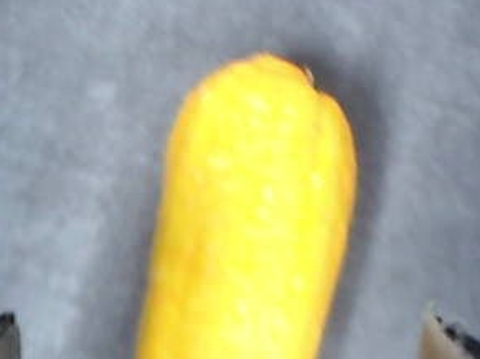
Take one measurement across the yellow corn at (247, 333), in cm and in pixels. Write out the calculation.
Physical span ≈ 3.6 cm
Edge pixels: (142, 314), (317, 346)
Span in pixels = √((317 - 142)² + (346 - 314)²) = 178 px
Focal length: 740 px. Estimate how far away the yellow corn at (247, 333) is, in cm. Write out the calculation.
Depth = focal length · physical span / span in pixels = 740 · 3.6 / 178 = 15.0 cm
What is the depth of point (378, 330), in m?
0.176
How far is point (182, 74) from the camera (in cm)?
18.6
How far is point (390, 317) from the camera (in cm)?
17.7
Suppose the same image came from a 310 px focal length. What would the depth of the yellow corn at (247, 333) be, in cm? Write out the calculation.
Depth = focal length · physical span / span in pixels = 310 · 3.6 / 178 = 6.3 cm
